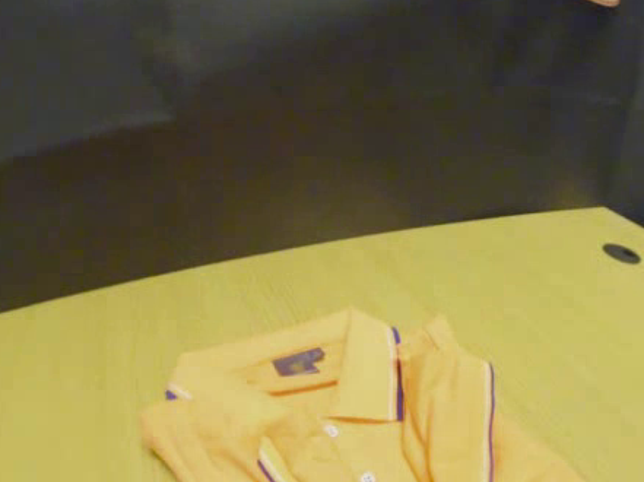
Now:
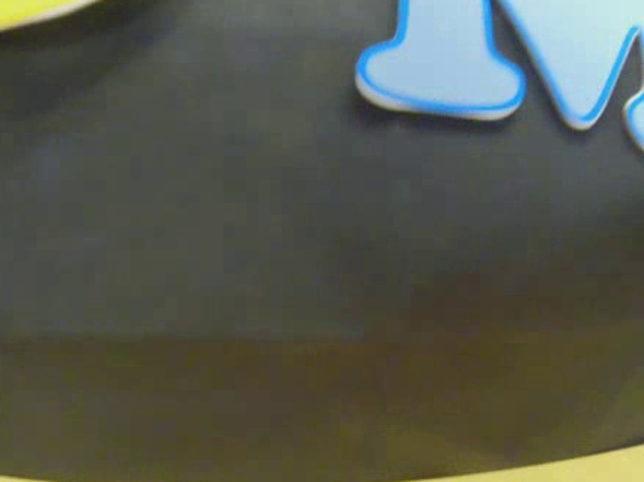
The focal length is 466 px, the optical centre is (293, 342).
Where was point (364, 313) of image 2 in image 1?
[172, 111]
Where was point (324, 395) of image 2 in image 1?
[159, 183]
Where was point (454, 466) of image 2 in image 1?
[299, 241]
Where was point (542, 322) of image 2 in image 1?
[333, 101]
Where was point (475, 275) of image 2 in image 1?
[256, 70]
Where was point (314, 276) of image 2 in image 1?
[127, 91]
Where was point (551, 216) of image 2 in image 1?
[315, 20]
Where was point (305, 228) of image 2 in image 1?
[114, 60]
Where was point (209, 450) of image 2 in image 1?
[83, 251]
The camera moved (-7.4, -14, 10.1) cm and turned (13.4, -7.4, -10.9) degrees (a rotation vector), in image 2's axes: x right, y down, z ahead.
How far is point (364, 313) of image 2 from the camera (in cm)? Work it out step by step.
Match in image 1: (172, 111)
Lens distortion: too large to triangulate
Estimated depth ≈ 34.1 cm
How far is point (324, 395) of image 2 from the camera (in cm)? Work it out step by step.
Match in image 1: (159, 183)
Lens distortion: too large to triangulate
Estimated depth ≈ 37.3 cm
